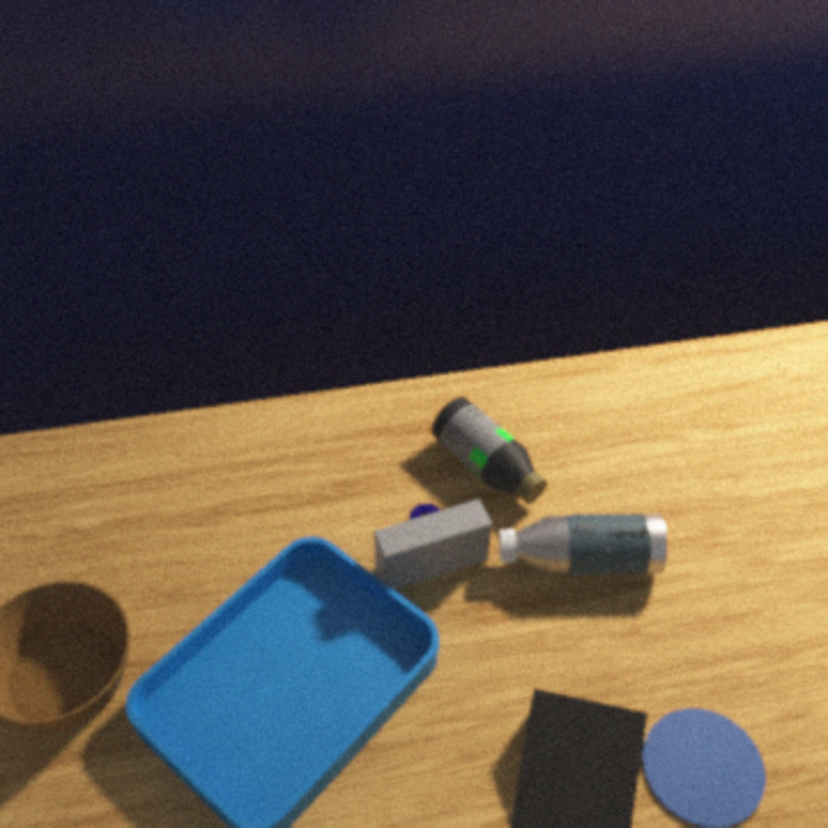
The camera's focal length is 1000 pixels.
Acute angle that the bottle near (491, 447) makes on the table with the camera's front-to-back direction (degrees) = 41
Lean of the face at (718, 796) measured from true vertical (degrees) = 90
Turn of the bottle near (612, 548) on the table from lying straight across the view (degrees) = 1
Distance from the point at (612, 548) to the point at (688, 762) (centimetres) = 18.9
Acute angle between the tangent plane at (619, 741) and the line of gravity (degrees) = 65
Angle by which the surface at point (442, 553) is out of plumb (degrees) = 1
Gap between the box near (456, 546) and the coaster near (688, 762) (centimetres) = 20.9
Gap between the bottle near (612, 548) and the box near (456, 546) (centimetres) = 1.0
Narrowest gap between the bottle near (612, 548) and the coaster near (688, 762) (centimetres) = 12.5
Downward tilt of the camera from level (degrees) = 49
